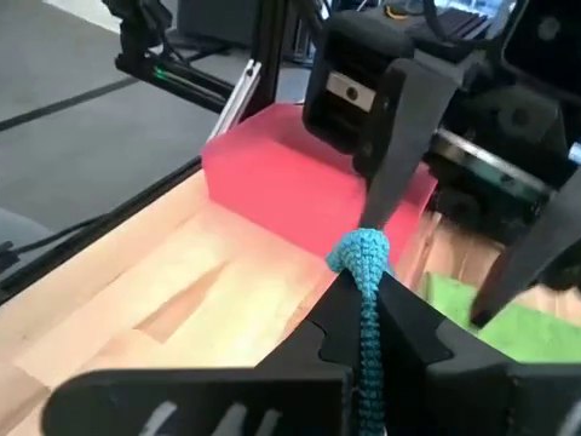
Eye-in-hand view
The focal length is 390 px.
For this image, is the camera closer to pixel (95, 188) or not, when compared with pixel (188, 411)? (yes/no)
no
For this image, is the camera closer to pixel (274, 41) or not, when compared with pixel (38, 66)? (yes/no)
yes
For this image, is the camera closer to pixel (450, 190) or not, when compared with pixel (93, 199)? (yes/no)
yes
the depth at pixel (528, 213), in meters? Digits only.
0.146
